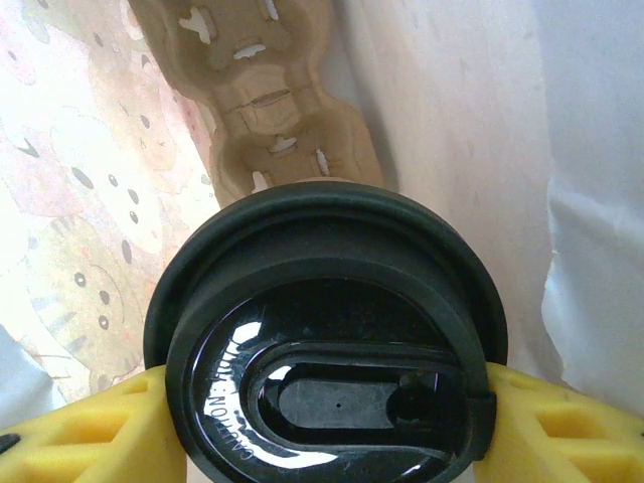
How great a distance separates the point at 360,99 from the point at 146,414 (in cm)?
22.4

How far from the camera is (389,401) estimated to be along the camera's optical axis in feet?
0.265

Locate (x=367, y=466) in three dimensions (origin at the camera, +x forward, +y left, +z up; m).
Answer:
(0.085, -0.010, -0.049)

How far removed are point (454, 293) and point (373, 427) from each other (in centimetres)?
3.3

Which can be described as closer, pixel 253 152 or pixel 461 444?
pixel 461 444

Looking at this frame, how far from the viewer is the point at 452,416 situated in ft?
0.266

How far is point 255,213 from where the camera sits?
0.083 metres

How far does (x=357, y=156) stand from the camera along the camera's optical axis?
0.252 meters

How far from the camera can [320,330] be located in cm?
7.8

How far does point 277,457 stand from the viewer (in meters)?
0.085

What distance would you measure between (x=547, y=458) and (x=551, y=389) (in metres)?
0.023

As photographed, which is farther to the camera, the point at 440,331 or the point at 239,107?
the point at 239,107

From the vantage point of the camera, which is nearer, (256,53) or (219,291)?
(219,291)

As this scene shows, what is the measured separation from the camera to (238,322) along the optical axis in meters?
0.077

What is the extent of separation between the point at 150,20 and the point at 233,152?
85mm

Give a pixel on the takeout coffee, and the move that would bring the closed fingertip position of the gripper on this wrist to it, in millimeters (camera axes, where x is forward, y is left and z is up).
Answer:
[322,236], offset (-15, 1, 36)

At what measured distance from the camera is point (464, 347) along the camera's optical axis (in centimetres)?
7.6

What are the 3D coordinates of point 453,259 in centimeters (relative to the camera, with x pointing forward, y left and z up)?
(8.9, -2.9, -0.4)
